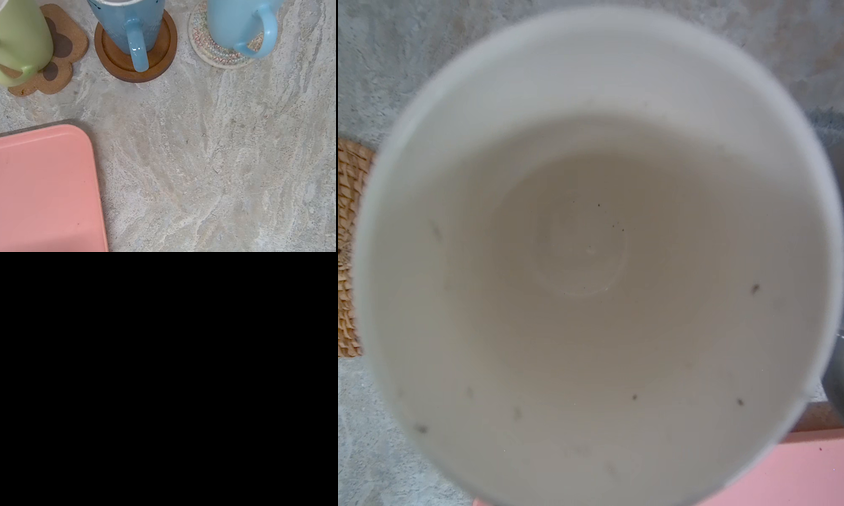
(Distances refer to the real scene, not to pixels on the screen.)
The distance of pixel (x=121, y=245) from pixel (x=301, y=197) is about 22.4 cm.
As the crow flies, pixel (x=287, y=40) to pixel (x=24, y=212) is 39.6 cm.
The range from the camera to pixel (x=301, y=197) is 28.3 cm.
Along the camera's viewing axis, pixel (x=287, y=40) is 33.4 cm out.
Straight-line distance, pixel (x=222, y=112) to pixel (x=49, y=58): 23.2 cm.
